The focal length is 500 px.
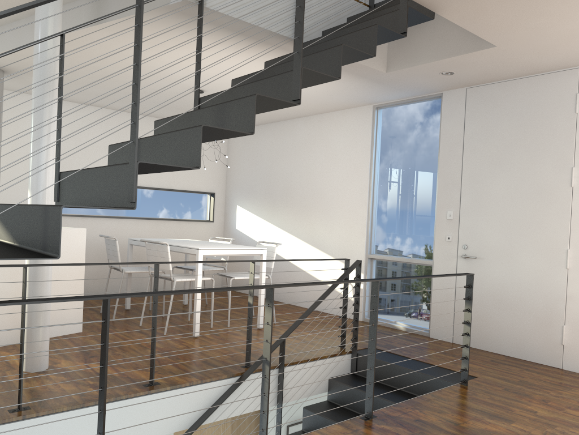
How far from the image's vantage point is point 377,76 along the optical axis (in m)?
4.12

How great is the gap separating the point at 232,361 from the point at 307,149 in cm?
302

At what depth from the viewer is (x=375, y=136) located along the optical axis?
5.08 metres

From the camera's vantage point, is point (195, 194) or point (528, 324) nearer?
point (528, 324)

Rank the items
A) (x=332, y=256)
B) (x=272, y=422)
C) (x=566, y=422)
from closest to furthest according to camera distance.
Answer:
(x=566, y=422) → (x=272, y=422) → (x=332, y=256)

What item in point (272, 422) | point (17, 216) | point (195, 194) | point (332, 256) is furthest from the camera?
point (195, 194)

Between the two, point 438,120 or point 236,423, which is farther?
point 438,120

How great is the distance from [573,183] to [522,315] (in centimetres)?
106

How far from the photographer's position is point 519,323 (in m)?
3.90

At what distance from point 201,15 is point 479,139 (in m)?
2.52

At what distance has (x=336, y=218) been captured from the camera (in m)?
5.41

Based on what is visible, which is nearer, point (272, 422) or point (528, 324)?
point (528, 324)

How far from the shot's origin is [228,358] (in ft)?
11.6

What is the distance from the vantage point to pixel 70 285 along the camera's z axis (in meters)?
3.98

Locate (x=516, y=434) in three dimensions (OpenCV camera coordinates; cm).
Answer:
(111, 99, 244)

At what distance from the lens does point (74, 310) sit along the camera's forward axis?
401 cm

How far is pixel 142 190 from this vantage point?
6326 millimetres

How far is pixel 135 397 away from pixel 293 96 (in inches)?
71.4

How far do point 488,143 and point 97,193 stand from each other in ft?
10.7

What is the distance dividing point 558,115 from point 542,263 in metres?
1.10

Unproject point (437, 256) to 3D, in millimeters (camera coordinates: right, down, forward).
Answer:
(1321, 233, 4463)

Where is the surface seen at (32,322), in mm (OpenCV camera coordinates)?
(-1545, 552, 3014)

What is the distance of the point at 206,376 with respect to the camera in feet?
10.1
